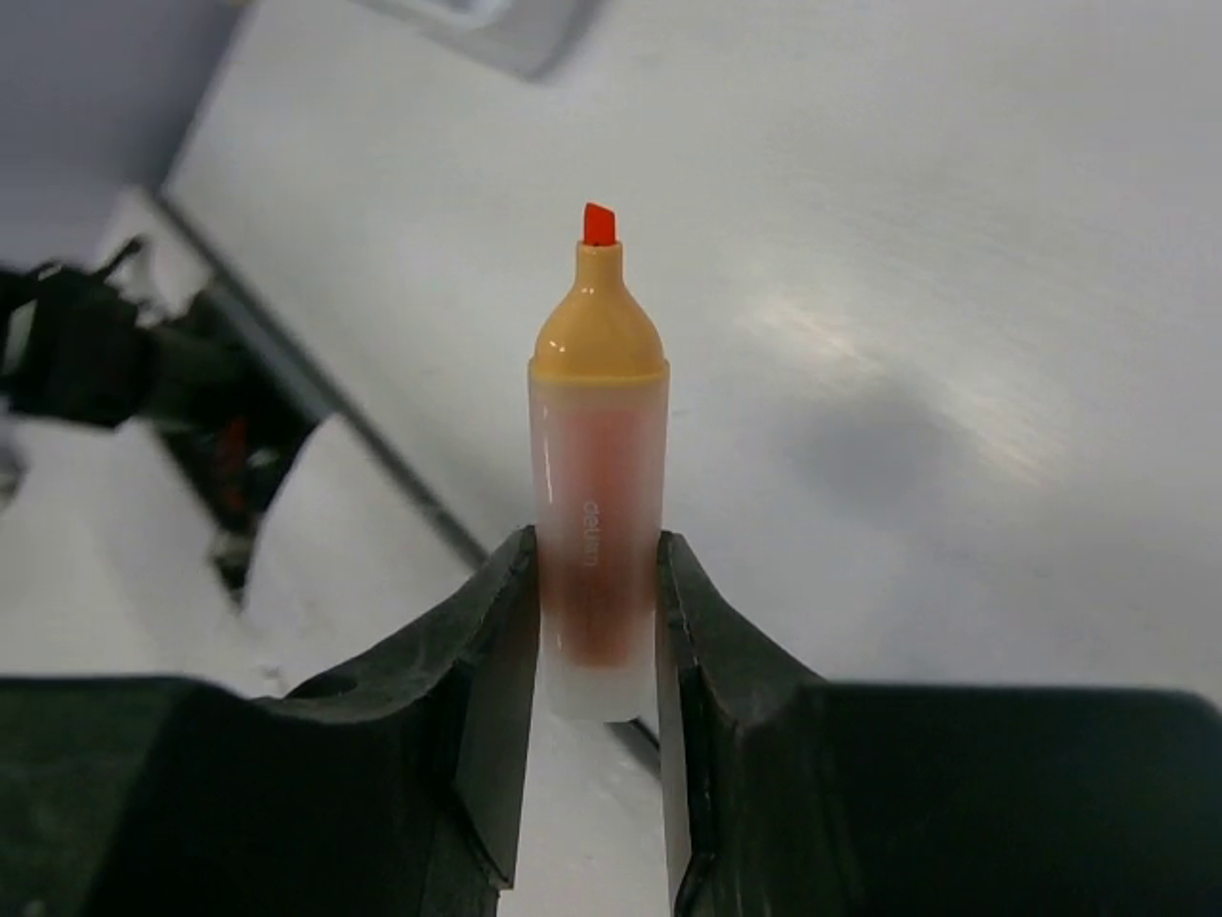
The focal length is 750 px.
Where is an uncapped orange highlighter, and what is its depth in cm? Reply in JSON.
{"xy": [596, 488], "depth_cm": 13.0}
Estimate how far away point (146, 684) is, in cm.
3.4
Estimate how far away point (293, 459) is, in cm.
45.6
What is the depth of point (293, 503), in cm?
44.6
